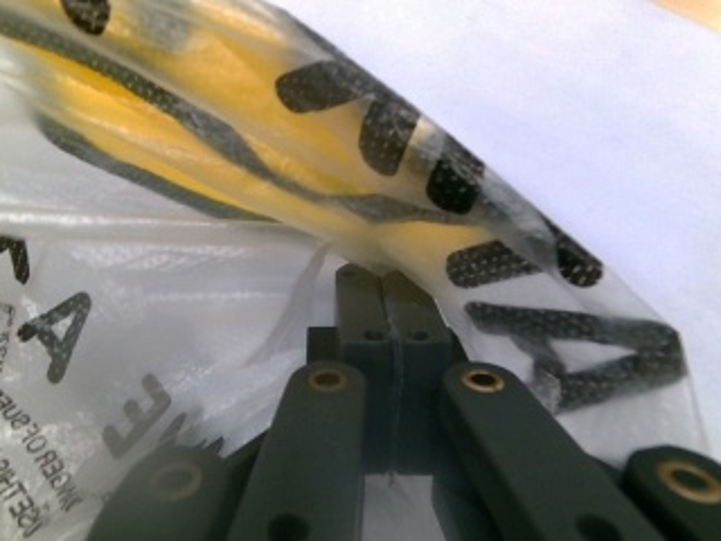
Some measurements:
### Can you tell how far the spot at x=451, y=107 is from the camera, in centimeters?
14.5 cm

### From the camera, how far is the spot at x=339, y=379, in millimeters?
72 mm

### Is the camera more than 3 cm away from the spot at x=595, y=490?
yes

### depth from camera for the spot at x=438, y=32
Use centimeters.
15.7 cm

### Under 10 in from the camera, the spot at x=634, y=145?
yes

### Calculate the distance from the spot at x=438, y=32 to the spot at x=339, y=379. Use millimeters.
128 mm

